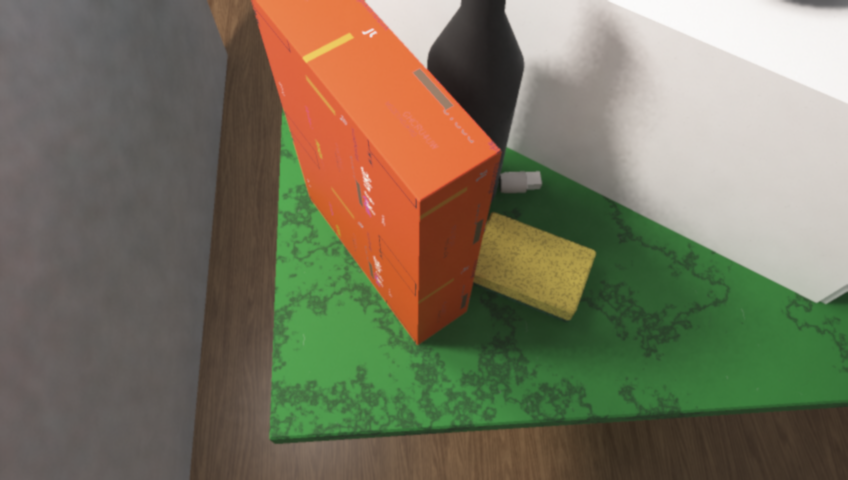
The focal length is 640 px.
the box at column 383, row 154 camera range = 35.7 centimeters
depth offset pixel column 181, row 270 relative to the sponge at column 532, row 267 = 65.5 centimeters
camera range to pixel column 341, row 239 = 62.6 centimeters
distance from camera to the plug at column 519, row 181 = 64.4 centimeters
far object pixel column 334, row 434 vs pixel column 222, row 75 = pixel column 222, row 75
